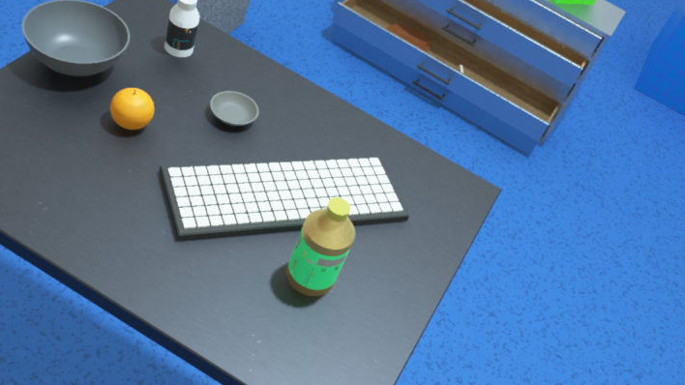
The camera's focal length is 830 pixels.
The actual distance between point (523, 225) and the bottle at (182, 26) is close to one hundred sixty-nine centimetres.
The depth of the bottle at (182, 26) is one hundred thirty-six centimetres.
Of the pair point (235, 166) and point (523, 225), the one farther out is point (523, 225).
The direct distance between the bowl at (75, 36) and point (337, 232) works out to fifty-nine centimetres.
Between point (327, 246) and the bowl at (75, 36), the one lying at greater depth is the bowl at (75, 36).
In this photo, of point (535, 310) and point (434, 256), the one closer to the camera is point (434, 256).
